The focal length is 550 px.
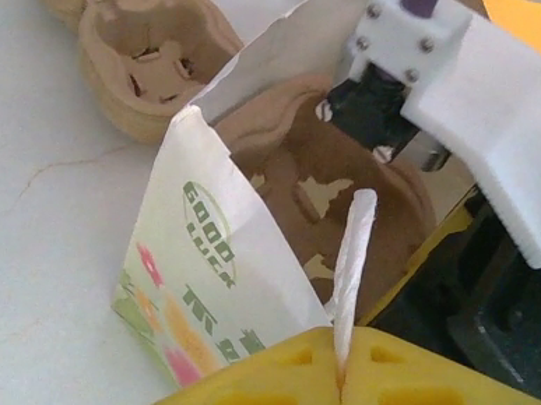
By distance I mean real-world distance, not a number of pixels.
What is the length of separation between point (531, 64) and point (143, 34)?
0.33 meters

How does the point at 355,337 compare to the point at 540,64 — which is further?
the point at 540,64

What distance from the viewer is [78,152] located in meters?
0.42

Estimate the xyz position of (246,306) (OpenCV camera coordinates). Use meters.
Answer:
(-0.007, 0.030, 0.167)

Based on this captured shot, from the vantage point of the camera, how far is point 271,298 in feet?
0.51

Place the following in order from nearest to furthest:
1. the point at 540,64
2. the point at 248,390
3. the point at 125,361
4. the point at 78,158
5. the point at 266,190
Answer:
the point at 248,390 < the point at 540,64 < the point at 266,190 < the point at 125,361 < the point at 78,158

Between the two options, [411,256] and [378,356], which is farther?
[411,256]

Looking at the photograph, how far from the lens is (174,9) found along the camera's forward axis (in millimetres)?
414

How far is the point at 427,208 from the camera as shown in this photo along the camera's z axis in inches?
9.47

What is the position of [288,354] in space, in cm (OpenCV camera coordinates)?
(0.3, 2.2, 8.4)

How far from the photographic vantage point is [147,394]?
1.228ft

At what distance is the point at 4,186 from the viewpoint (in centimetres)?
39.5

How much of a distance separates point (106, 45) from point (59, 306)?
0.17 meters

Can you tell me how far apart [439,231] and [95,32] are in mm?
284

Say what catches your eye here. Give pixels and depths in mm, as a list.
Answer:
- carrier (305, 189): 257 mm
- bag (214, 252): 170 mm

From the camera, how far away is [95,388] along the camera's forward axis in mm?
366

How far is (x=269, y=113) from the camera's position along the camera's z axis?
0.690 feet

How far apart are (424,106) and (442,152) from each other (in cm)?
2.0
